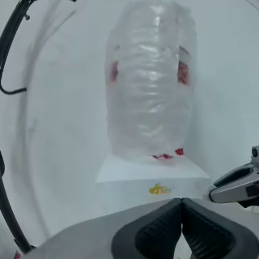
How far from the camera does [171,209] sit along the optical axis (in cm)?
7.6

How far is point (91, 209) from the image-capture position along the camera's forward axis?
56.3 cm

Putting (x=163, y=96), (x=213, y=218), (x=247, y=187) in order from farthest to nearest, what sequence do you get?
(x=163, y=96) > (x=247, y=187) > (x=213, y=218)

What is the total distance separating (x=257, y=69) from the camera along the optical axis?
44.0cm

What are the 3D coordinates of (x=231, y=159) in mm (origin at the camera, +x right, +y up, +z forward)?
(533, -164, 480)

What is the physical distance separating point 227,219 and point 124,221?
6.5 centimetres

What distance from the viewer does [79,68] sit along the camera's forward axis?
1.800ft

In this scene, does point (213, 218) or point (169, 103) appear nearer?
point (213, 218)

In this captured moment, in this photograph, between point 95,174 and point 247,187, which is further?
point 95,174

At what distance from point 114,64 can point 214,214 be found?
373 millimetres

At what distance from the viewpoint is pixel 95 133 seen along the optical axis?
543mm

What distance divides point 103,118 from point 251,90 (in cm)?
80.9

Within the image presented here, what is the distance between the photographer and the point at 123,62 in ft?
1.03

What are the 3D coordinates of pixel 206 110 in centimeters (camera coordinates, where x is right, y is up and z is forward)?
(35.4, 10.0, 50.1)

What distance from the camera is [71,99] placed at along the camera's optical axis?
21.88 inches

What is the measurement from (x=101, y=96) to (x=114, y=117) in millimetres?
226

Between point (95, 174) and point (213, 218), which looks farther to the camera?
point (95, 174)

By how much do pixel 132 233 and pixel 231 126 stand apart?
2.217 feet

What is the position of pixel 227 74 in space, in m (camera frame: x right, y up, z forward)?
(0.484, 0.320, 0.480)

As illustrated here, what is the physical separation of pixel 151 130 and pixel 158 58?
7.50 inches

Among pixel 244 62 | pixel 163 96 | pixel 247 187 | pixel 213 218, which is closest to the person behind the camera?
pixel 213 218

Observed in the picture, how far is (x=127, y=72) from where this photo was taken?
1.026 ft

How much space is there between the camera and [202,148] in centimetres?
50.5
